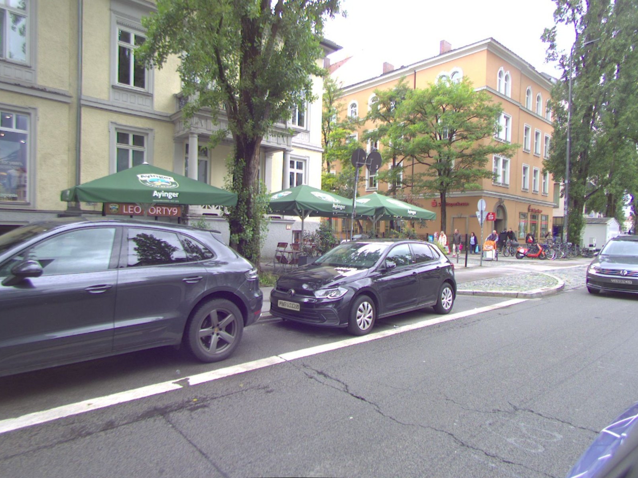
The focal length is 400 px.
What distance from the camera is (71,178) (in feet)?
43.9

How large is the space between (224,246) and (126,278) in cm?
133

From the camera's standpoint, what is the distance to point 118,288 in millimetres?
3804

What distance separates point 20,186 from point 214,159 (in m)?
7.11

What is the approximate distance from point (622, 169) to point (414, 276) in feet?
94.3

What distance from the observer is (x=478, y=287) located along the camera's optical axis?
1093 centimetres

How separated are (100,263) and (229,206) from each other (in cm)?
673

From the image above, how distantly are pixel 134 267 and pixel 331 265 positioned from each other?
3583 mm

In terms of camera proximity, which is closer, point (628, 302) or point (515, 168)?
point (628, 302)

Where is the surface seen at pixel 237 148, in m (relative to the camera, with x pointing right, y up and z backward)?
(-2.17, 2.31, -10.40)

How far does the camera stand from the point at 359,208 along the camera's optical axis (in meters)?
13.0

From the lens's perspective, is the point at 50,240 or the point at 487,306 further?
the point at 487,306

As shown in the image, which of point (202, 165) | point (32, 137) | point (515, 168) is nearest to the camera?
point (32, 137)

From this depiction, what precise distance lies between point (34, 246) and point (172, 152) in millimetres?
13036

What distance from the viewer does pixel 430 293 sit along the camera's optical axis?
7.35 metres

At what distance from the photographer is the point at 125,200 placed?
26.4ft

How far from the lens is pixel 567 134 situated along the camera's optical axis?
29761 millimetres

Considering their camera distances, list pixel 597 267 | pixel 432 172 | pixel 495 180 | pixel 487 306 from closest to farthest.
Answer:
1. pixel 487 306
2. pixel 597 267
3. pixel 432 172
4. pixel 495 180

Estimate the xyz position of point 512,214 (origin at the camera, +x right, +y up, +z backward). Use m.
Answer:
(17.71, 2.18, -37.38)

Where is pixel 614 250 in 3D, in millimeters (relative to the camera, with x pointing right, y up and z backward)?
(8895, -331, -12491)

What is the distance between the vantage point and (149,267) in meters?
4.07

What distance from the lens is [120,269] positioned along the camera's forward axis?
3856mm

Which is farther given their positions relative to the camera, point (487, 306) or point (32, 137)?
point (32, 137)
